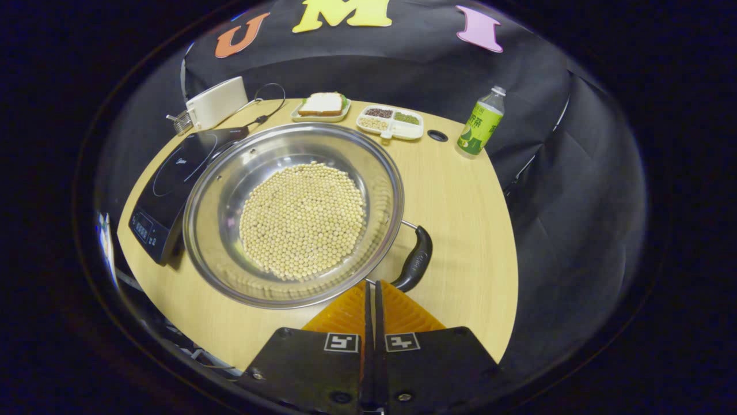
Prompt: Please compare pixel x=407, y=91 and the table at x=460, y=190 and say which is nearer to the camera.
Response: table at x=460, y=190

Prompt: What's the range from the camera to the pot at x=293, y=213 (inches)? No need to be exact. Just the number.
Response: 9

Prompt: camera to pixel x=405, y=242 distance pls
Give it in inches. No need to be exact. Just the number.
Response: 10

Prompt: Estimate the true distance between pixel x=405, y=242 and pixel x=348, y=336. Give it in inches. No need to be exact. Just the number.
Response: 8

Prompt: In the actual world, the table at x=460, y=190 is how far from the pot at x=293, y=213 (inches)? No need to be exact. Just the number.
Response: 11

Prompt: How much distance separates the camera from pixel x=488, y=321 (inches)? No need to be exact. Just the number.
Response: 7

